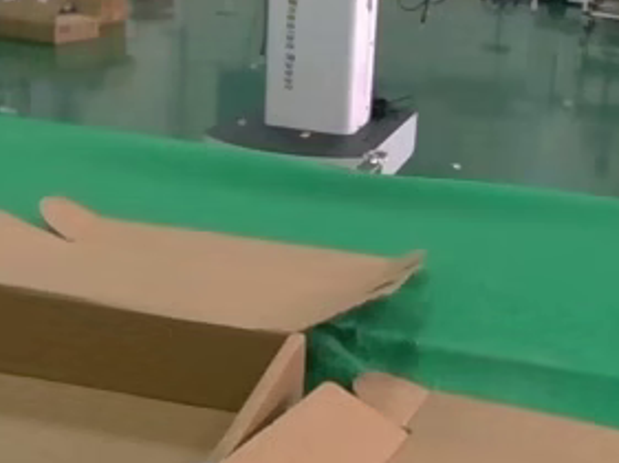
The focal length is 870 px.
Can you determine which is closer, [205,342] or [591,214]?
[205,342]

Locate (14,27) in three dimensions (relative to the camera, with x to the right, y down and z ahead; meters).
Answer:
(-1.591, -1.123, 4.931)

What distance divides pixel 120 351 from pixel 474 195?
38.6cm

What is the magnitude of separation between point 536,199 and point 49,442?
0.467 meters

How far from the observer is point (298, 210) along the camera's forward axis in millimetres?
769

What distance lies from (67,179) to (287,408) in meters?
0.445

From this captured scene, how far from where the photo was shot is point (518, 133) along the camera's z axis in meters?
3.600

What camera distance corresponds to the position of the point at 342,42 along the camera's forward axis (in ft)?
8.376

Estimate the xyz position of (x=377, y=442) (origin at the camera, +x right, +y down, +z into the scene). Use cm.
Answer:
(3.5, 10.3, 44.2)

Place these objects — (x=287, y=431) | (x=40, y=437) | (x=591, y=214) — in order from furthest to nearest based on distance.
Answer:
(x=591, y=214) > (x=40, y=437) > (x=287, y=431)

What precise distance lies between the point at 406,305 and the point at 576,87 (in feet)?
13.016

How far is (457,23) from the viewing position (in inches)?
216.00

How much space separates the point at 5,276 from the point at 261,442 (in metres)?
0.229

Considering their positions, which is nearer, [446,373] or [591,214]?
[446,373]

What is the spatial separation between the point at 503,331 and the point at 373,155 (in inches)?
80.50

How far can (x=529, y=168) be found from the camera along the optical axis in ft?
10.504

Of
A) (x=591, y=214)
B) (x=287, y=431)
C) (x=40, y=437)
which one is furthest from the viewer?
(x=591, y=214)

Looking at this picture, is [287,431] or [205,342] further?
[205,342]

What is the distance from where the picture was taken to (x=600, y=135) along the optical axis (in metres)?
3.586

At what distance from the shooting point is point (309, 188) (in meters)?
0.809

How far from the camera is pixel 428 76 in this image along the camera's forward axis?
14.321 feet

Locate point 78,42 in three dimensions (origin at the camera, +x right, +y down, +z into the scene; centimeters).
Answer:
(-124.1, -103.3, 487.4)

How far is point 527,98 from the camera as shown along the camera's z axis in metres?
4.055
